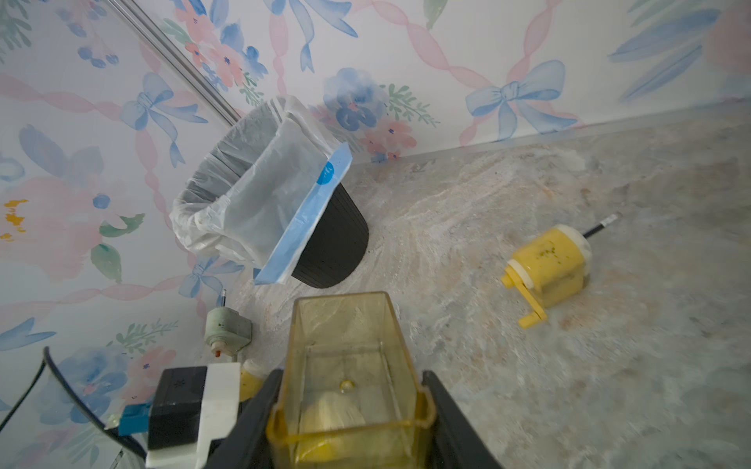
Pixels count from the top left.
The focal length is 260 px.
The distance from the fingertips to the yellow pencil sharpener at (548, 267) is 26.8 centimetres.
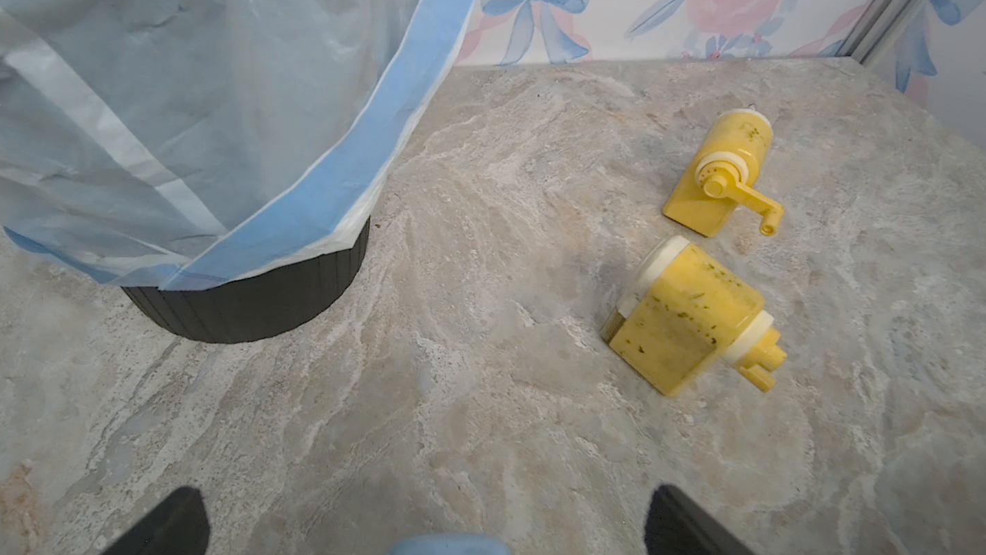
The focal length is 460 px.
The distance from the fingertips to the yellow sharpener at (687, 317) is 23.2 centimetres.
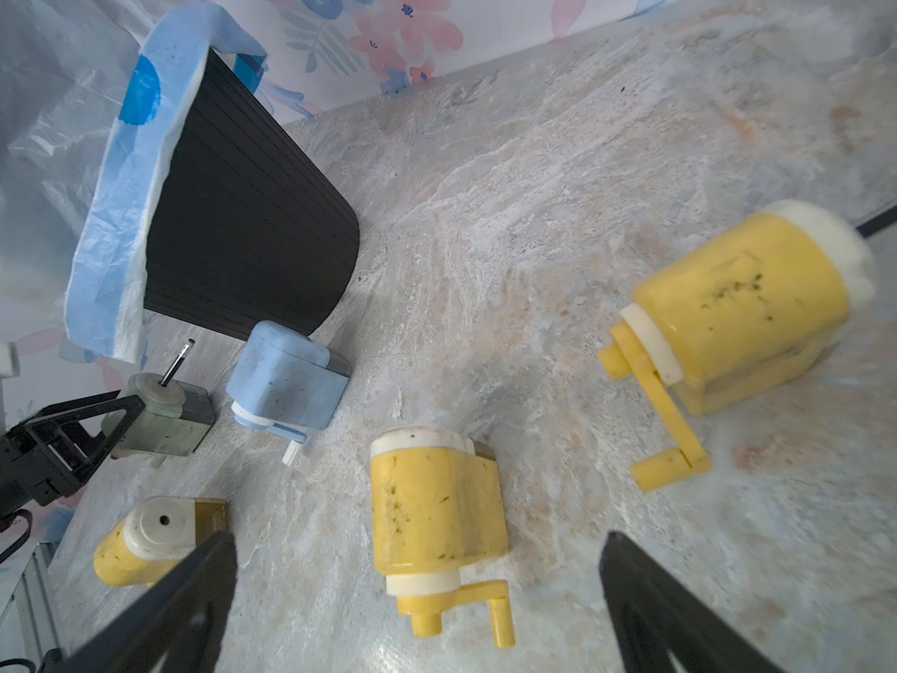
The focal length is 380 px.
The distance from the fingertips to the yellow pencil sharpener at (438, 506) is 8.2 centimetres.
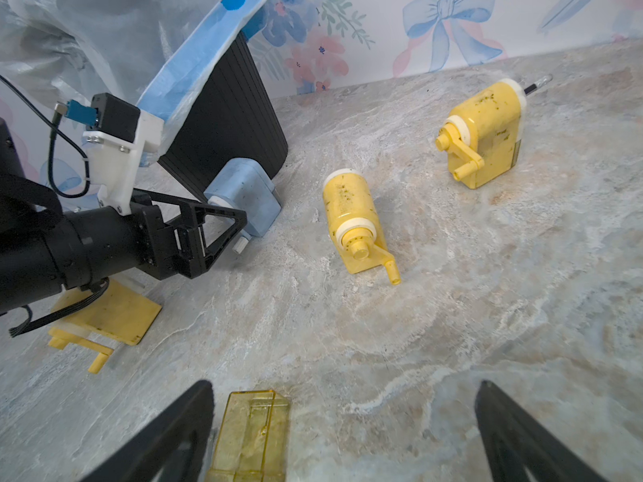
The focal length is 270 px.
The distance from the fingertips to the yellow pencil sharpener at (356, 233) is 14.2 centimetres.
